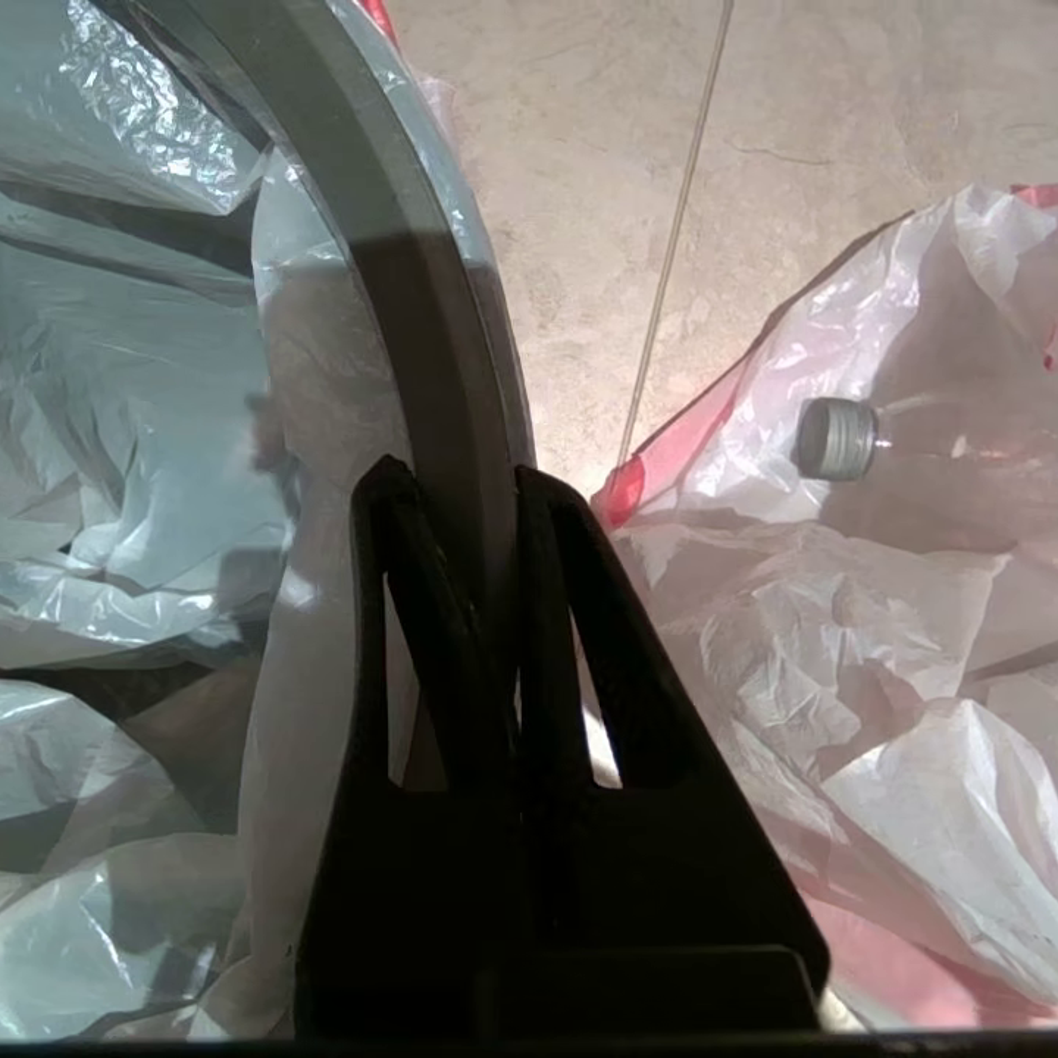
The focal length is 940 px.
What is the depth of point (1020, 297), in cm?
28.9
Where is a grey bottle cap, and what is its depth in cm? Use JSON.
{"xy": [839, 420], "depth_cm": 31.9}
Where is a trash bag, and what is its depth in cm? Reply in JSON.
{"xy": [1002, 879], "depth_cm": 14.2}
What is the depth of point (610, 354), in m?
0.359
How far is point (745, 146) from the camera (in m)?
0.360
